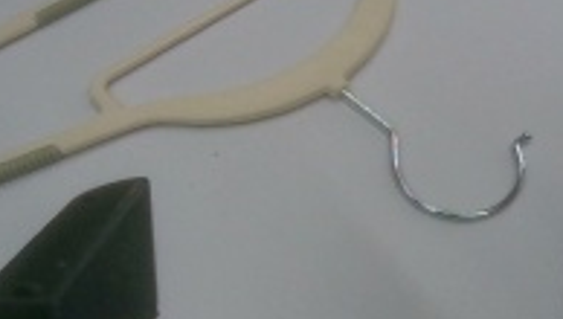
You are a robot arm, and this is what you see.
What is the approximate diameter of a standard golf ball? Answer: A standard golf ball is approximately 43 millimetres in diameter.
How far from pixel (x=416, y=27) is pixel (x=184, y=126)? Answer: Looks like 0.108 metres.
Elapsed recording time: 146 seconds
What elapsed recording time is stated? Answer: The stated elapsed recording time is 146 seconds.
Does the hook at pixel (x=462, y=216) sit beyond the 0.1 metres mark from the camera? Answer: Yes.
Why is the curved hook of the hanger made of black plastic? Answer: It is silver-coloured metal, not black plastic.
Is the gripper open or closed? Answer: Unclear; only one dark finger is visible.
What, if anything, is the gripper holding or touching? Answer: The visible part of the gripper does not appear to be holding or touching anything.
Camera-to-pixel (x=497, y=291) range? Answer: 0.201 metres or so.
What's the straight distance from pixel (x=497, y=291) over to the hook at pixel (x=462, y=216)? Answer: 0.029 metres or so.
